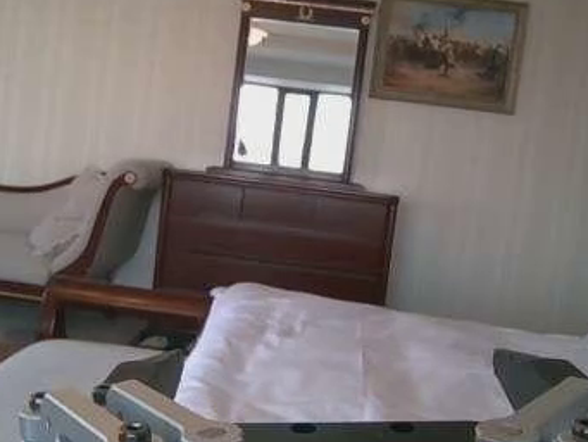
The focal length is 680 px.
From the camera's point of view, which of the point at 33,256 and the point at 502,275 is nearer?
the point at 33,256

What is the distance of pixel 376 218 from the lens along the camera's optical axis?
10.800 ft

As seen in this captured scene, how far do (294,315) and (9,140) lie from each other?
2.750 metres

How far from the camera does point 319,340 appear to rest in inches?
54.94

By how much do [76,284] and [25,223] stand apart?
195.4 cm

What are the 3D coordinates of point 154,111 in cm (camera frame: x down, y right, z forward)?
(-60.4, -76.8, 373.3)

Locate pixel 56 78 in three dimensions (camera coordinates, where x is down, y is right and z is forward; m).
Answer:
(-0.784, -1.309, 3.728)

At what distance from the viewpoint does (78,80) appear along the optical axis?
12.227ft

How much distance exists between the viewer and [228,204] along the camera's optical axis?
130.07 inches

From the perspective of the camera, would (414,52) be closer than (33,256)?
No

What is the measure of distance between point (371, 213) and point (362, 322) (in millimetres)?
1704

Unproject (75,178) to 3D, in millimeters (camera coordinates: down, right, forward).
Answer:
(-234, -1202, 3735)

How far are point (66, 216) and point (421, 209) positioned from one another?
185.6cm

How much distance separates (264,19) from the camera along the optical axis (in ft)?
11.966

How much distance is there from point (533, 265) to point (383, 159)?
101.3cm

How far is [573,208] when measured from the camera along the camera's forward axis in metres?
3.706

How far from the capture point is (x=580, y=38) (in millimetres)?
3633

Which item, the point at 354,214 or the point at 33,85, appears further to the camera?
the point at 33,85

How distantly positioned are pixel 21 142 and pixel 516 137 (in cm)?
272.3

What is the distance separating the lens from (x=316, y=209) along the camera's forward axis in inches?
129.69

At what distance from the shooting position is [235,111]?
367.3 cm
